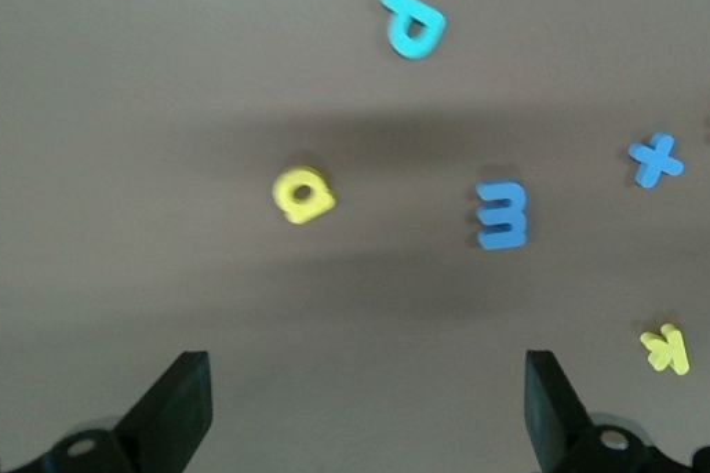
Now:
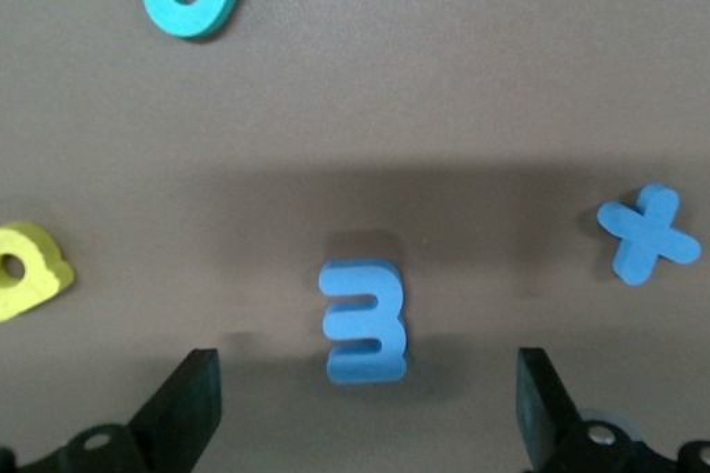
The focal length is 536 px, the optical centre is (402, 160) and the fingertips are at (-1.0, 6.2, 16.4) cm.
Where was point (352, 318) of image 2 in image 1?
[496, 212]
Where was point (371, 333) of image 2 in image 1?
[506, 220]
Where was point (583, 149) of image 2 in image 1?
[622, 113]
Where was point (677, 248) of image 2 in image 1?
[671, 167]
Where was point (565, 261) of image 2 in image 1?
[610, 176]
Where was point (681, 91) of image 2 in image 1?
[675, 79]
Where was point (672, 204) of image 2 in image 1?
[669, 144]
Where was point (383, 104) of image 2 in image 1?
[515, 90]
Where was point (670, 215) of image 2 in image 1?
[668, 150]
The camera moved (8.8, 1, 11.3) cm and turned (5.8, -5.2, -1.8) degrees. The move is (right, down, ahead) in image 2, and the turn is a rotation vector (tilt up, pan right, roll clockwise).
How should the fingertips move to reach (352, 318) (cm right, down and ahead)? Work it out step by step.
In image 1: (496, 212)
Lens distortion: small
With the camera's turn undone = (496, 212) rotated by (-5.8, 5.2, 1.8) degrees = (546, 273)
Parallax in x = 546 − 352 = 194 px
Pixels from centre = 546 − 402 = 144 px
Depth = (focal length × move right − pixels from centre × move ahead) ÷ parallax = (536 × 8.8 − 144 × 11.3) ÷ 194 = (4716.8 − 1627.2) ÷ 194 = 3089.6 ÷ 194 = 15.9 cm
Right of the camera = (x − centre x) × depth ÷ focal length = (352 − 402) × 15.9 ÷ 536 = -1.5 cm
Down from the camera = (y − centre y) × depth ÷ focal length = (318 − 160) × 15.9 ÷ 536 = 4.7 cm
From the fingertips = (right, down, depth) − fingertips = (-1.5, 4.7, 15.9) − (-1.0, 6.2, 16.4) = (-0.5, -1.5, -0.5) cm
Is that point where the fingertips would close? maybe
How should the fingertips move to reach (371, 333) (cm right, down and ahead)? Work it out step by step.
In image 1: (506, 220)
Lens distortion: small
With the camera's turn undone = (506, 220) rotated by (-5.8, 5.2, 1.8) degrees = (557, 282)
Parallax in x = 557 − 371 = 186 px
Pixels from centre = 557 − 402 = 155 px
Depth = (focal length × move right − pixels from centre × move ahead) ÷ parallax = (536 × 8.8 − 155 × 11.3) ÷ 186 = (4716.8 − 1751.5) ÷ 186 = 2965.3 ÷ 186 = 15.9 cm
Right of the camera = (x − centre x) × depth ÷ focal length = (371 − 402) × 15.9 ÷ 536 = -0.9 cm
Down from the camera = (y − centre y) × depth ÷ focal length = (333 − 160) × 15.9 ÷ 536 = 5.1 cm
From the fingertips = (right, down, depth) − fingertips = (-0.9, 5.1, 15.9) − (-1.0, 6.2, 16.4) = (0.1, -1.1, -0.5) cm
Is that point where the fingertips would close? maybe
